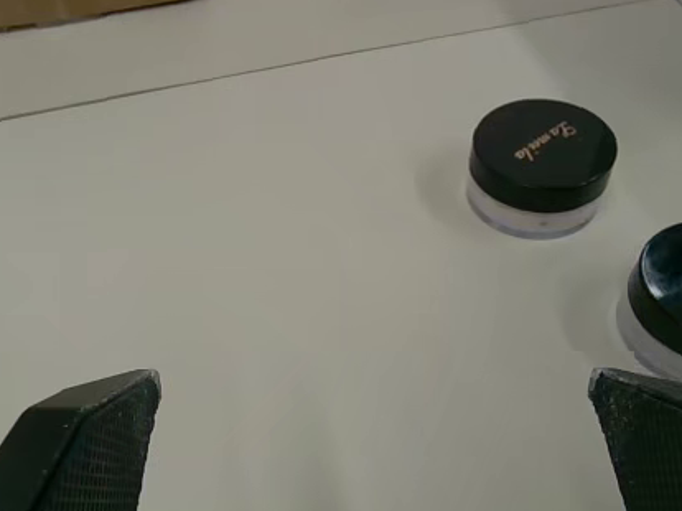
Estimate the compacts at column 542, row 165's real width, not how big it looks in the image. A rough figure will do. About 5 centimetres across.
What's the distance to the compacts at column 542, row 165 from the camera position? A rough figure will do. 23 centimetres from the camera.
